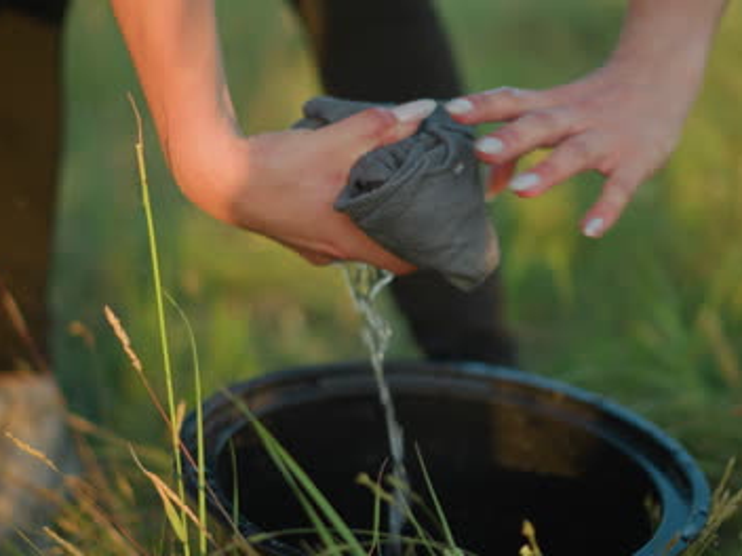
the gray wet cloth seen at column 420, row 194 aperture needed	7.1cm.
